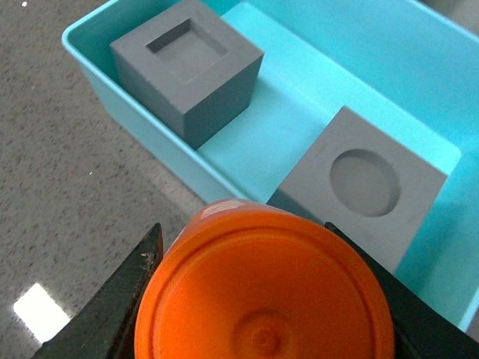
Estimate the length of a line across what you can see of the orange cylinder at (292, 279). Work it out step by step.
True size ≈ 4.3 cm
Edges: (152, 279), (375, 279)
Size in pixels = 375 - 152 = 223 px
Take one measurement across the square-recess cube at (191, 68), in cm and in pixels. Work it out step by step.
True size ≈ 11.9 cm
Edges: (141, 25), (240, 111)
Size in pixels = √((240 - 141)² + (111 - 25)²) = 131 px
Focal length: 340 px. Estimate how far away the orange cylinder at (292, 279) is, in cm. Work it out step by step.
Distance from the camera = focal length · true size / size in pixels = 340 · 4.3 / 223 = 6.6 cm
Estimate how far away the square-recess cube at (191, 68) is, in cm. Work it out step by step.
Distance from the camera = focal length · true size / size in pixels = 340 · 11.9 / 131 = 30.9 cm
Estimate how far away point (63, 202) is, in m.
0.30
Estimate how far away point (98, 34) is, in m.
0.27
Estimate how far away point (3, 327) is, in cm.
25.7
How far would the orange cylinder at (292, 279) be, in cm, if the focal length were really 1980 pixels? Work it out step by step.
Distance from the camera = focal length · true size / size in pixels = 1980 · 4.3 / 223 = 38.2 cm
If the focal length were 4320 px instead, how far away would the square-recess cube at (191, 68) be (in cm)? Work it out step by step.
Distance from the camera = focal length · true size / size in pixels = 4320 · 11.9 / 131 = 392.4 cm
